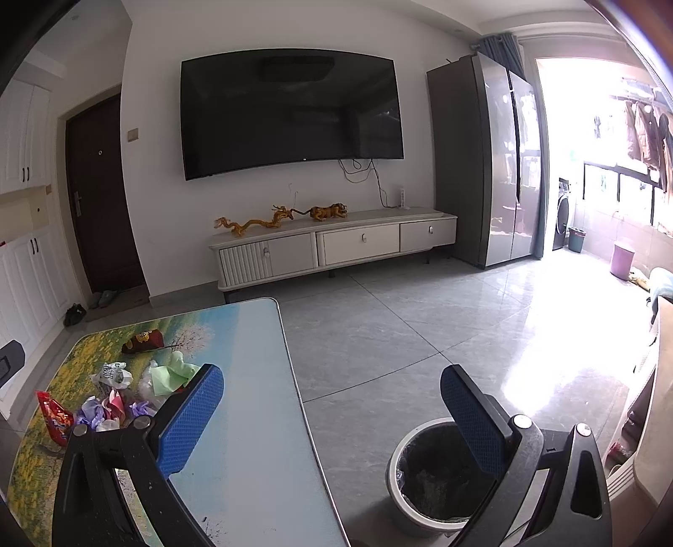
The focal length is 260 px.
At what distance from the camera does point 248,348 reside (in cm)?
41.6

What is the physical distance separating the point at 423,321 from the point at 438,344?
0.650ft

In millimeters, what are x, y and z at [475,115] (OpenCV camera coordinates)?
(1065, -1320, 1355)

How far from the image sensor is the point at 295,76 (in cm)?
127.6

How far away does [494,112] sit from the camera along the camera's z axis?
49.54 inches

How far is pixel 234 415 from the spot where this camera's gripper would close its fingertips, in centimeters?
23.5

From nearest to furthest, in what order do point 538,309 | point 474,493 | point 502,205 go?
1. point 474,493
2. point 538,309
3. point 502,205

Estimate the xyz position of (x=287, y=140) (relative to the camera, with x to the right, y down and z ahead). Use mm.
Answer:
(-297, -1003, 1476)

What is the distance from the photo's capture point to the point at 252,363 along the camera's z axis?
0.381m

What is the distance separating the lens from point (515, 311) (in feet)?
4.161

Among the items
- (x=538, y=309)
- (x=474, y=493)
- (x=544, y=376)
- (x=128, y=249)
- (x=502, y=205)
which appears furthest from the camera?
(x=128, y=249)

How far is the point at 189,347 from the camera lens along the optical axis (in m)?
0.420

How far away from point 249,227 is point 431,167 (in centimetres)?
163.5

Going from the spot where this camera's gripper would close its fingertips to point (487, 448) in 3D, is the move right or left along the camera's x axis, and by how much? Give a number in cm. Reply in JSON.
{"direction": "right", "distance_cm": 5.0}

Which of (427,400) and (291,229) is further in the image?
(291,229)

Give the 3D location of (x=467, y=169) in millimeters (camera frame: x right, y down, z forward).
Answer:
(1059, -969, 1665)

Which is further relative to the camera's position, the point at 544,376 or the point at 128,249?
the point at 128,249

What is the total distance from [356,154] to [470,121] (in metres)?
0.952

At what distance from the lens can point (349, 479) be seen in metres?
0.584

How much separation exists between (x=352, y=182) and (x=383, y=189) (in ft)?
0.918

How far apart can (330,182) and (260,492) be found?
1.846 meters

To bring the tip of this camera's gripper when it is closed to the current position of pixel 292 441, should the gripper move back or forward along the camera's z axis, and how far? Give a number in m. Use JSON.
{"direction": "forward", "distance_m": 0.126}

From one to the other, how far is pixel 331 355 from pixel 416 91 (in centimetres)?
220.4

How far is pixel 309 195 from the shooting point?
67.72 inches

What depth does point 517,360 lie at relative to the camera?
916 mm

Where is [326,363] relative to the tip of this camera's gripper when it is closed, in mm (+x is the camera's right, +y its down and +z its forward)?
(-26, 256, 920)

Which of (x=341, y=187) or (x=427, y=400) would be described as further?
(x=341, y=187)
